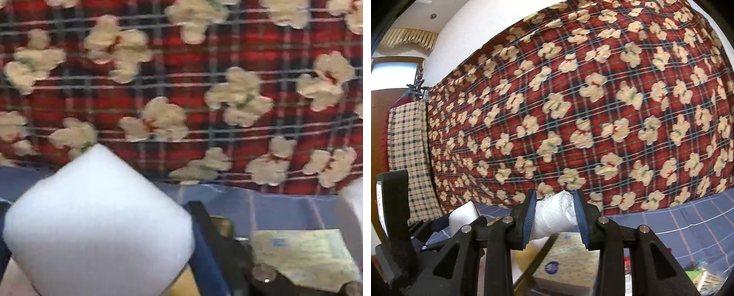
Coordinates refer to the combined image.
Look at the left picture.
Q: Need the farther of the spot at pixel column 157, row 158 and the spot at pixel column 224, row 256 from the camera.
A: the spot at pixel column 157, row 158
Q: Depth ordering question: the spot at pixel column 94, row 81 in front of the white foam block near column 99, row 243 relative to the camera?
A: no
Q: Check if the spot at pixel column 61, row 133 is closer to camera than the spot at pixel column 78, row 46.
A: no
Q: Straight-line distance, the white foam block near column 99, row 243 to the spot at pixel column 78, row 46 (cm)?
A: 29.7 cm
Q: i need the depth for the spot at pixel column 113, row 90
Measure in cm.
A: 36.9 cm
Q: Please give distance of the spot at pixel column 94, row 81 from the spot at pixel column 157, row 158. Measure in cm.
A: 12.2 cm
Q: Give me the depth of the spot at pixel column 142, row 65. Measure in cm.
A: 35.6 cm
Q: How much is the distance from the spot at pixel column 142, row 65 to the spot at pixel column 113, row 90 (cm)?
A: 4.4 cm
